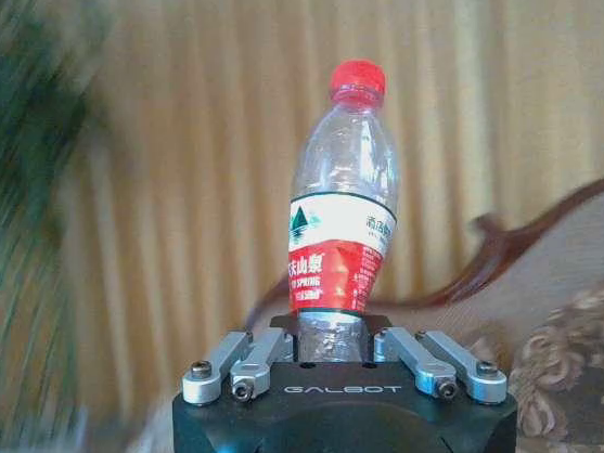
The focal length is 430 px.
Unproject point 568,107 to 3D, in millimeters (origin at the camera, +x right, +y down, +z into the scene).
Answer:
(1168, -521, 1841)

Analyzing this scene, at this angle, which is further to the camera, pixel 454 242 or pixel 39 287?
pixel 454 242

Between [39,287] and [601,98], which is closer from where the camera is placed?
[39,287]

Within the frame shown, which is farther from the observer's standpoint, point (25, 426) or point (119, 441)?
point (119, 441)

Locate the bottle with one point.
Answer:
(344, 228)

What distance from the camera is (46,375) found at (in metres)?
1.469

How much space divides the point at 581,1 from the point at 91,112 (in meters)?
2.042

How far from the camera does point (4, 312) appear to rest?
1428mm

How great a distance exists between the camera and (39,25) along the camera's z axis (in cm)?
144.1

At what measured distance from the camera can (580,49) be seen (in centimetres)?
180.9

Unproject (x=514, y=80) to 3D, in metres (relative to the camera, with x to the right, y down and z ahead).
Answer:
(0.927, -0.637, 1.841)

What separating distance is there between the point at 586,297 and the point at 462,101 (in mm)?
983

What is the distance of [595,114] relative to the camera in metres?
1.823

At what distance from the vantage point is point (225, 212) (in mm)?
2013

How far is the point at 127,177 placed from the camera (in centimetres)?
202.8

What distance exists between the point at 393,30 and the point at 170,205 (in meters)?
1.282

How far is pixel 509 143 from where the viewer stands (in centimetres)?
186.1

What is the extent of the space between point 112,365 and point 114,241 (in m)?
0.620
